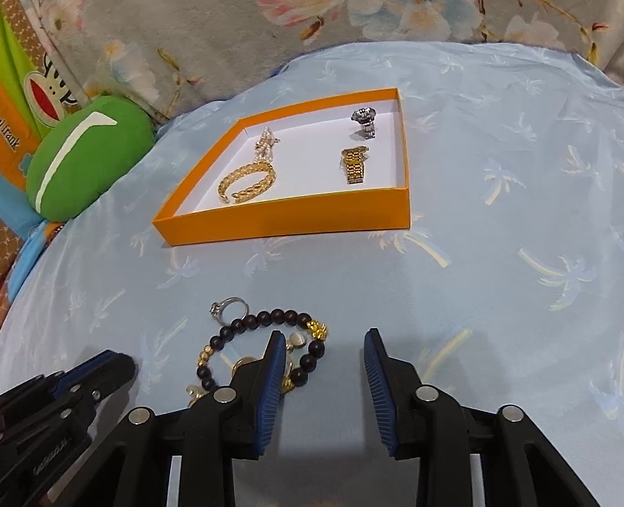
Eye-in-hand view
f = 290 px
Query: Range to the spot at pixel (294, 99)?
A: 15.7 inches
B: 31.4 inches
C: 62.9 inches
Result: A
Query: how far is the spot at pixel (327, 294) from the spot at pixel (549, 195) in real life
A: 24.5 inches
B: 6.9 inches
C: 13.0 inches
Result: B
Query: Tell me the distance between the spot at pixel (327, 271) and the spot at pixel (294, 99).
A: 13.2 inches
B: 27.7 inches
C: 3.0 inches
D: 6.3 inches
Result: A
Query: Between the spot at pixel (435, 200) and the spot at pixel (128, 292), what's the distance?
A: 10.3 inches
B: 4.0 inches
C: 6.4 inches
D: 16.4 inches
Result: A
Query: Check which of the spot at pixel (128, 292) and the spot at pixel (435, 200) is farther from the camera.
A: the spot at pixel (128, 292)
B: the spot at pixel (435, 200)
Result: A
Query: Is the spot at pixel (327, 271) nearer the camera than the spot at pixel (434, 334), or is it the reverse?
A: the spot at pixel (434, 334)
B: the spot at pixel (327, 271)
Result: A
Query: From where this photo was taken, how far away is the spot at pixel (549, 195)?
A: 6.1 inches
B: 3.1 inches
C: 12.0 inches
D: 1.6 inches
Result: A
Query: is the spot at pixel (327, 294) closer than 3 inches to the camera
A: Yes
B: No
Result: B
